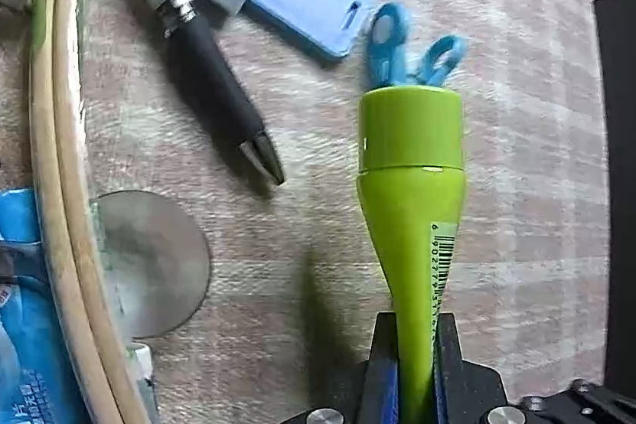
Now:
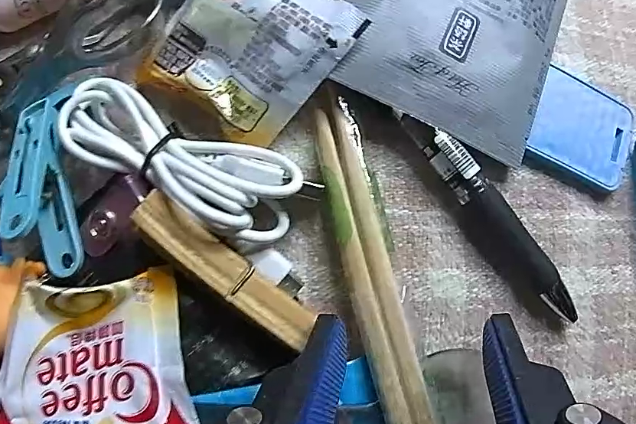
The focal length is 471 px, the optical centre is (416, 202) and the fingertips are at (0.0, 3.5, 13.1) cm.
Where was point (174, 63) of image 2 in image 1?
out of view
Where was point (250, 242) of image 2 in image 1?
out of view
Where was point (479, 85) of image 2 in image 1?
out of view
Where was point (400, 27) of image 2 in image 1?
out of view
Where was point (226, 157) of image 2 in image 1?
out of view
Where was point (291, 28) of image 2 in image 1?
out of view
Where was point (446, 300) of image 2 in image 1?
[136, 141]
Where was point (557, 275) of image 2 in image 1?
[263, 130]
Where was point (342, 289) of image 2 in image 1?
[27, 112]
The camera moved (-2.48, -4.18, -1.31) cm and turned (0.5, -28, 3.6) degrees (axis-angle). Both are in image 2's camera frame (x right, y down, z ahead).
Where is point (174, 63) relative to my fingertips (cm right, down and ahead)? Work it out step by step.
Same point in image 1: out of view, so can't triangulate
Depth by eye ≈ 12.5 cm
Right of the camera ≈ -7.4 cm
Down from the camera ≈ -4.2 cm
Offset = (right, down, depth) − fingertips = (-7.4, -4.2, 12.5) − (0.0, 3.5, 13.1) = (-7.4, -7.7, -0.6) cm
Would the fingertips close on that exact spot? no
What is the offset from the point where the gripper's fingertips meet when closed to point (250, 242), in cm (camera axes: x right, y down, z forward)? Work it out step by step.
Same point in image 1: out of view, so can't triangulate
Depth by eye ≈ 11.9 cm
Right of the camera ≈ -4.4 cm
Down from the camera ≈ 1.1 cm
Offset = (right, down, depth) − fingertips = (-4.4, 1.1, 11.9) − (0.0, 3.5, 13.1) = (-4.4, -2.4, -1.2) cm
Would the fingertips close on that exact spot? no
